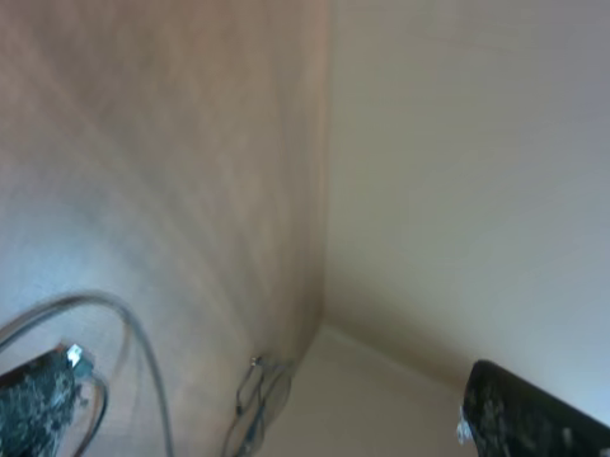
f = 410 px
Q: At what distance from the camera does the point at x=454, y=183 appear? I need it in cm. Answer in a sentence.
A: The z-distance from the camera to the point at x=454, y=183 is 48 centimeters.
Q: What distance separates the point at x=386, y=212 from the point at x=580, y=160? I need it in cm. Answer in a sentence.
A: The Euclidean distance from the point at x=386, y=212 to the point at x=580, y=160 measures 25 centimeters.
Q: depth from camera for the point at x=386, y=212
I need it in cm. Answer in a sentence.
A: The point at x=386, y=212 lies at roughly 59 centimeters from the camera.
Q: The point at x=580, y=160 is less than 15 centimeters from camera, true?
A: No.
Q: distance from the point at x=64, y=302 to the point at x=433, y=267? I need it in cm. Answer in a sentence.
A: The Euclidean distance from the point at x=64, y=302 to the point at x=433, y=267 measures 55 centimeters.
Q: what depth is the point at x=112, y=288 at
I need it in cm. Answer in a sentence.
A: Seen from the camera, the point at x=112, y=288 lies at a depth of 25 centimeters.
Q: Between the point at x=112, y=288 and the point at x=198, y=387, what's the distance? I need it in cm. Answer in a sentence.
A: The direct distance between the point at x=112, y=288 and the point at x=198, y=387 works out to 26 centimeters.
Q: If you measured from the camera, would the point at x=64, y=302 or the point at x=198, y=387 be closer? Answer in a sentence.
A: Of the point at x=64, y=302 and the point at x=198, y=387, the camera is closer to the point at x=64, y=302.
